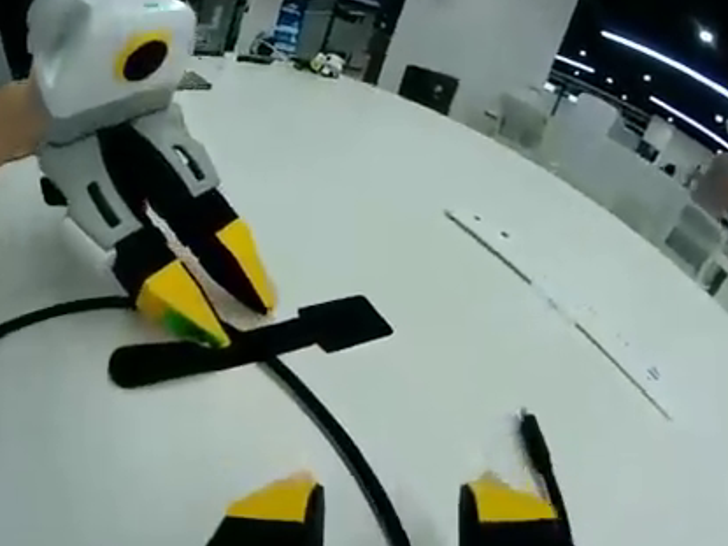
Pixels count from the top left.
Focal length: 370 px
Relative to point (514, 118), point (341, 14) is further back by 2.342 m.
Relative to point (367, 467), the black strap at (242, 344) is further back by 0.038 m.
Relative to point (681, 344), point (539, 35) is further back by 2.081 m.
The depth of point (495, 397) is 0.182 m.
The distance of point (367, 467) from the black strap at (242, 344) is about 0.083 m.
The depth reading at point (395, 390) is 0.172 m.
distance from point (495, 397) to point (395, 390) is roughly 0.058 m
